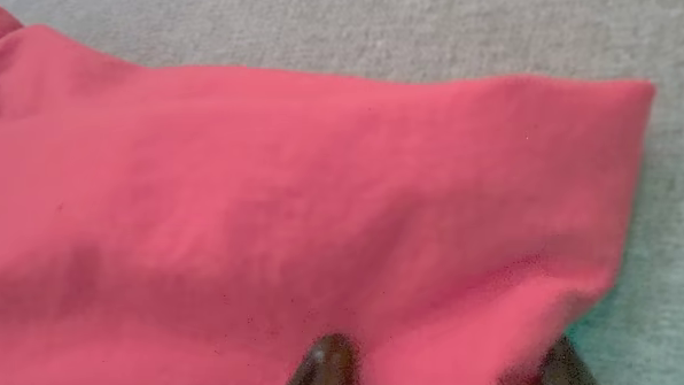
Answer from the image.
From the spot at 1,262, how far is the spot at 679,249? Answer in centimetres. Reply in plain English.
The spot at 1,262 and the spot at 679,249 sit about 12.7 centimetres from each other.
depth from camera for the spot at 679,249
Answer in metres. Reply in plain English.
The spot at 679,249 lies at roughly 0.078 metres from the camera.
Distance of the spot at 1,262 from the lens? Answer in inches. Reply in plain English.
From the lens, the spot at 1,262 is about 4.9 inches away.
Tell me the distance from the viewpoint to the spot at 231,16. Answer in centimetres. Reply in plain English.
Relative to the camera, the spot at 231,16 sits at a depth of 16.9 centimetres.
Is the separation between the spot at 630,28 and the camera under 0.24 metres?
Yes.
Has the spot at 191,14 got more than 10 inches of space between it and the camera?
No.
